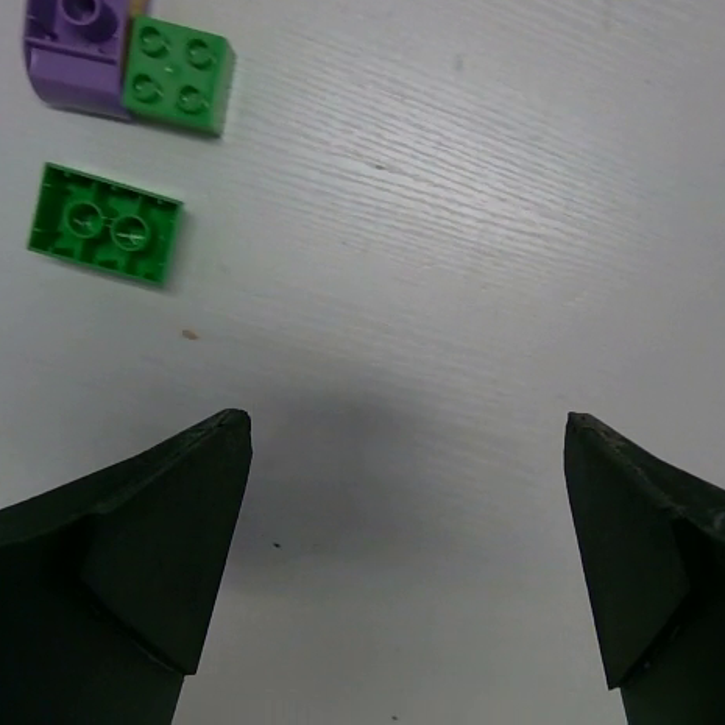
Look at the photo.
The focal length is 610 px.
**Say someone nudges the purple lego at (75,16) straight toward the middle of the picture. Would it slide left or right?**
right

**Looking from the bottom of the picture upward, is the green brick at (92,222) seen later than the purple lego at (75,16)?**
no

